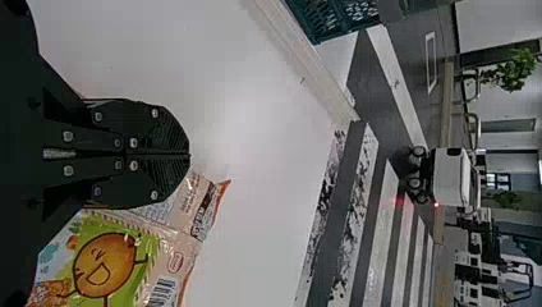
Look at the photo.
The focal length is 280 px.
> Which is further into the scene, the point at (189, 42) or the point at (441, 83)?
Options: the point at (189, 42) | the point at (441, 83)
the point at (441, 83)
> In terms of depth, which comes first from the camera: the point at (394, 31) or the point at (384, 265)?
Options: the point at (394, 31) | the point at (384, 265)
the point at (384, 265)
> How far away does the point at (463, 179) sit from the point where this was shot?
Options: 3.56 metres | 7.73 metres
3.56 metres
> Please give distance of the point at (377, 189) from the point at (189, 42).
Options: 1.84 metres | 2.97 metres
2.97 metres
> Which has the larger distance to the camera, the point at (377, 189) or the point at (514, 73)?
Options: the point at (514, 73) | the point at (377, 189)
the point at (514, 73)
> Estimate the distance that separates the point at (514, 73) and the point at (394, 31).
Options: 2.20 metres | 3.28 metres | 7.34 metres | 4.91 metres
4.91 metres
